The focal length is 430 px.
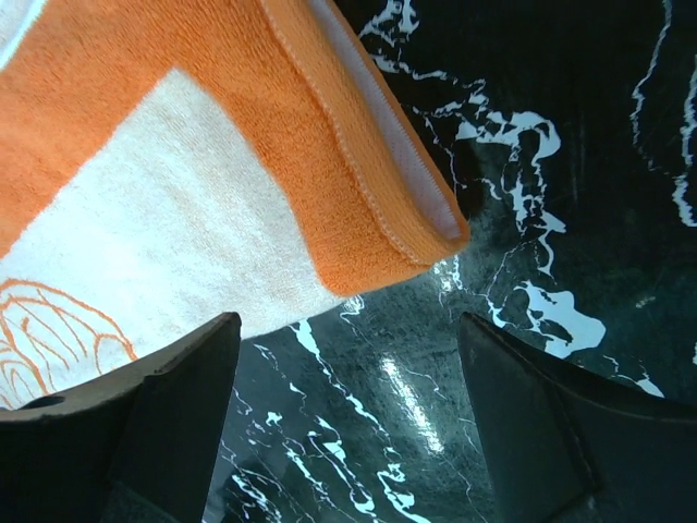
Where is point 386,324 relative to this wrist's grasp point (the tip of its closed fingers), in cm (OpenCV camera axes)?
(1.7, 0.8, 5.3)

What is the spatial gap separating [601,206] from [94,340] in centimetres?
31.8

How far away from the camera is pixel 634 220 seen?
0.13 metres

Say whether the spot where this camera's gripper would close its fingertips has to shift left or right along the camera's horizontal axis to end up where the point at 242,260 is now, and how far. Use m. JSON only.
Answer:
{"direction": "left", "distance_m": 0.048}

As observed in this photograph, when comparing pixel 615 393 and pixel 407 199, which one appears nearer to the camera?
pixel 615 393

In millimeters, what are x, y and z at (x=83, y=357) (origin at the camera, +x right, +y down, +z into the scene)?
(-207, 70, 324)

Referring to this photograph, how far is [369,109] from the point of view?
12.4 cm

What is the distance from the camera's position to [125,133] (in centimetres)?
17.6

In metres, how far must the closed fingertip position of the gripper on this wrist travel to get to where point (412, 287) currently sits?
0.04

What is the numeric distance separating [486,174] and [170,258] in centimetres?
15.6

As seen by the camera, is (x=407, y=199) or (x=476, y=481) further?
(x=476, y=481)

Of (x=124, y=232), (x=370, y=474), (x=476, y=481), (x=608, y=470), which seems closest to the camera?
(x=608, y=470)

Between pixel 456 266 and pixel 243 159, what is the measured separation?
92mm

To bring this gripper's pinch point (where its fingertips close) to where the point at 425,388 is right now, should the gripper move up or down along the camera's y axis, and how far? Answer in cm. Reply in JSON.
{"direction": "down", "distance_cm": 4.4}

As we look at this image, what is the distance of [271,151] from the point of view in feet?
0.49

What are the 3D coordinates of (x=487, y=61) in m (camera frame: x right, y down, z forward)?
(0.039, -0.059, 0.123)

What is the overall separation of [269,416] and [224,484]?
0.567 feet

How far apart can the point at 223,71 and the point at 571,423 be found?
0.14 m

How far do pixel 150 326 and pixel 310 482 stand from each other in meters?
0.18

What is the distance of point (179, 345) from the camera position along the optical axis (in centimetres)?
11.0

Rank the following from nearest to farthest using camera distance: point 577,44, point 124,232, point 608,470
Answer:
1. point 608,470
2. point 577,44
3. point 124,232

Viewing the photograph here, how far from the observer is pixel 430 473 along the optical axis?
10.49 inches

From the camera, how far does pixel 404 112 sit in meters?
0.14

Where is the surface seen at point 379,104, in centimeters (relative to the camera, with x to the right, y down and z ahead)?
(0.8, -4.7, 12.5)

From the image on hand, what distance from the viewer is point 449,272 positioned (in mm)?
172

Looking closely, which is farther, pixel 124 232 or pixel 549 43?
pixel 124 232

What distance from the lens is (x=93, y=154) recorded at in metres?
0.19
